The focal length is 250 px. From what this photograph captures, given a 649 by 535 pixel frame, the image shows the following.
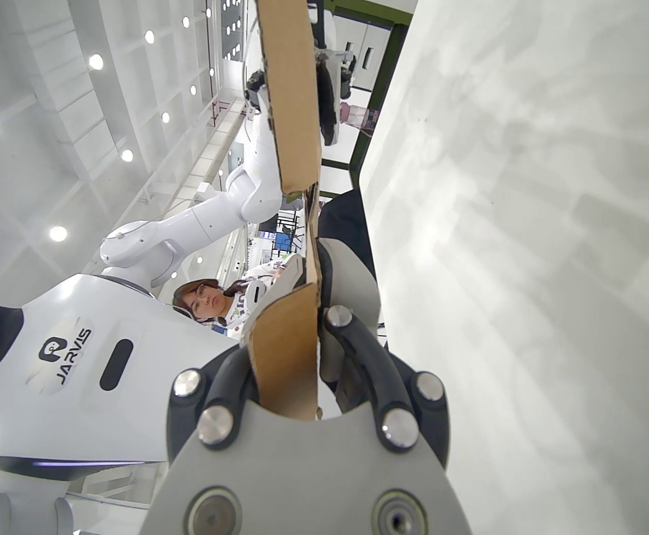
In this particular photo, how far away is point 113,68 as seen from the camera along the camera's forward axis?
133.60 inches

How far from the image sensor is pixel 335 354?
0.086 m

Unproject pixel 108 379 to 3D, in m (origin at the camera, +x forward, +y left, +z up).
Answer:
(0.313, 0.291, -0.151)

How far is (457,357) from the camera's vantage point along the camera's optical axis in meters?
0.247

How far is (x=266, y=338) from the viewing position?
7.2cm

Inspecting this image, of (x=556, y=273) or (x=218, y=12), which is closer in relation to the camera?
(x=556, y=273)

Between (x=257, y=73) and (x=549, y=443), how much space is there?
35.8 cm

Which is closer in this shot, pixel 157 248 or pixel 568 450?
pixel 568 450

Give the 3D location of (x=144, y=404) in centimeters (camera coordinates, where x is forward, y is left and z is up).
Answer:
(33.2, 25.4, -19.4)

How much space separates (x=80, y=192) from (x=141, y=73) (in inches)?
93.84

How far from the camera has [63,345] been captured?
0.292 meters

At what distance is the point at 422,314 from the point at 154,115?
6.216 meters

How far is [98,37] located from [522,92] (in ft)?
18.943

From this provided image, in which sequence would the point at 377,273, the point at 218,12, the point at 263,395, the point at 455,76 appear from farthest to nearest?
the point at 218,12, the point at 377,273, the point at 455,76, the point at 263,395

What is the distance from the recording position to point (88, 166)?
3.598m

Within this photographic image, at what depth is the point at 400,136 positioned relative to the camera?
403 millimetres

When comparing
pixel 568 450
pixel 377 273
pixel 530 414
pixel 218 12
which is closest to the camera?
pixel 568 450

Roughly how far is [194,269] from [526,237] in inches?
233.78

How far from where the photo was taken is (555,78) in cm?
15.3

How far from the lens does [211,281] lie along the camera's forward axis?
103.6 centimetres

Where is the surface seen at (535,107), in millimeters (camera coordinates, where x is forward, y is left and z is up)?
(170, -165, 124)

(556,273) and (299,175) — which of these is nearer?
(299,175)

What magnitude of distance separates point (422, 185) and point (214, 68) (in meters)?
7.448
